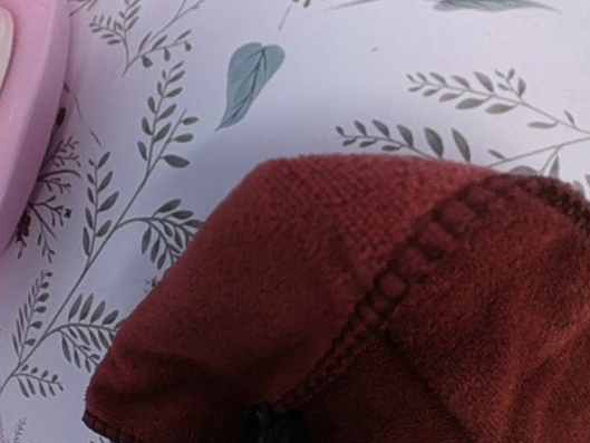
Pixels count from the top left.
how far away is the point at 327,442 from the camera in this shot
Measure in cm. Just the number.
8.9

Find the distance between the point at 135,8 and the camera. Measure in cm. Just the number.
13.4

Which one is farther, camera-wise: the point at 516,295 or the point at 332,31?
point at 332,31

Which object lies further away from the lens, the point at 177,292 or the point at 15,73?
point at 15,73

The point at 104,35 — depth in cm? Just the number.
13.7

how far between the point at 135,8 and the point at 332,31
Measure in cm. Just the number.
8.8

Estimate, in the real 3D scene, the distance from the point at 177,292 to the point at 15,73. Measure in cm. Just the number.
15.5

